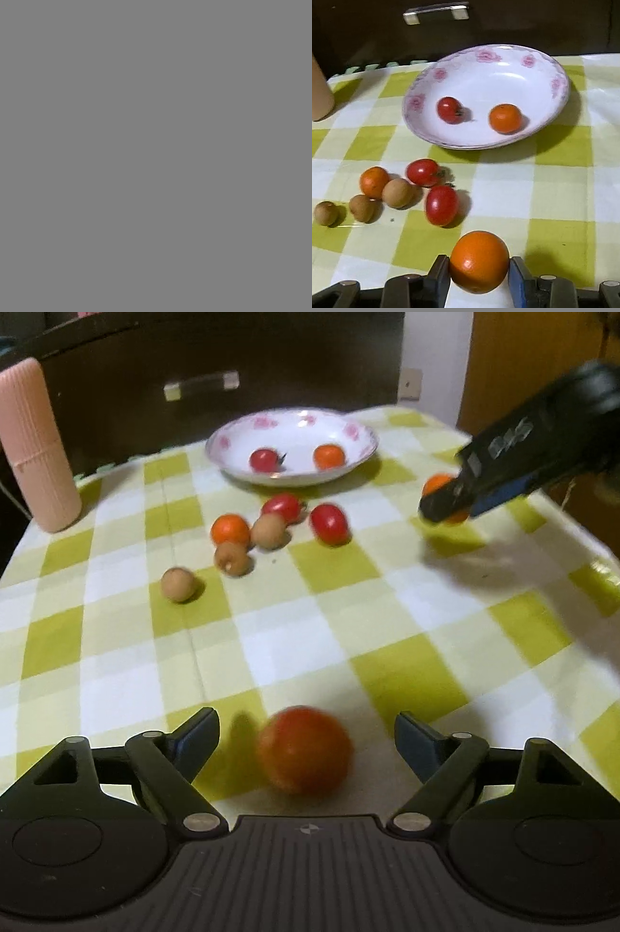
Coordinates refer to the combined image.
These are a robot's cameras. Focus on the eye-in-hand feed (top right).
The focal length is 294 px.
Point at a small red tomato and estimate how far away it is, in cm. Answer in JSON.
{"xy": [448, 110], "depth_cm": 30.4}
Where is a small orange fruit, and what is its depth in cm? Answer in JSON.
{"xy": [505, 118], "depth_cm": 27.9}
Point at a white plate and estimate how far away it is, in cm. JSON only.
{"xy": [550, 80], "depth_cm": 30.9}
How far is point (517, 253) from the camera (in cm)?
23.1
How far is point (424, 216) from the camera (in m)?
0.268
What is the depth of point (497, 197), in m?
0.264
